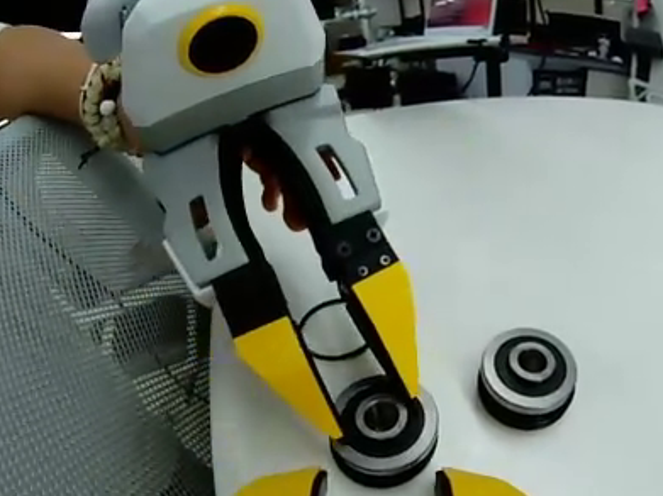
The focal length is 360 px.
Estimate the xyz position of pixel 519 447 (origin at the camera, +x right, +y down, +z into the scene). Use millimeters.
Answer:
(73, 78, 110)

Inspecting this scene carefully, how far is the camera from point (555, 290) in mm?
174

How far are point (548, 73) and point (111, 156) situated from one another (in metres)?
2.145

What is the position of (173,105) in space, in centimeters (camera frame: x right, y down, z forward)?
(-5.6, -5.1, 11.0)

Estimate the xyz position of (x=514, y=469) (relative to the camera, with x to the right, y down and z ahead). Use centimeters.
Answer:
(6.8, 8.3, 10.4)

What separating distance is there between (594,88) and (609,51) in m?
0.425

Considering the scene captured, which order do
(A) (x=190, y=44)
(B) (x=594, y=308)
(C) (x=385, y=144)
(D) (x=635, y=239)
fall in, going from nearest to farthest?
(A) (x=190, y=44), (B) (x=594, y=308), (D) (x=635, y=239), (C) (x=385, y=144)

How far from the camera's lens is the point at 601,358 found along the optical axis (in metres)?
0.131

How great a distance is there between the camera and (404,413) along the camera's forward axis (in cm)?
11.6

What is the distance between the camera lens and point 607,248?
7.63 inches

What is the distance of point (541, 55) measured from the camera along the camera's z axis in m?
1.542

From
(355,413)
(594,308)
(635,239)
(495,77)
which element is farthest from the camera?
(495,77)

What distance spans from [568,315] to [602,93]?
7.709ft

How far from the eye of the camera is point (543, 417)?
0.353 feet

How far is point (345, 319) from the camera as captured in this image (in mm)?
189

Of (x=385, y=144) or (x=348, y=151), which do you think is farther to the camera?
(x=385, y=144)

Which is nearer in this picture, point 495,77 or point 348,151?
point 348,151

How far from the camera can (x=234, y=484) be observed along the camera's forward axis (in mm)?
123

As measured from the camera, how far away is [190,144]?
132 millimetres

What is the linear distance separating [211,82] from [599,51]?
9.027 ft

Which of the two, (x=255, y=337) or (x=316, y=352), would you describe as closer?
(x=255, y=337)

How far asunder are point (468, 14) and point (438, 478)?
762 millimetres

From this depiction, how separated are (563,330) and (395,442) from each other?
4.24 inches
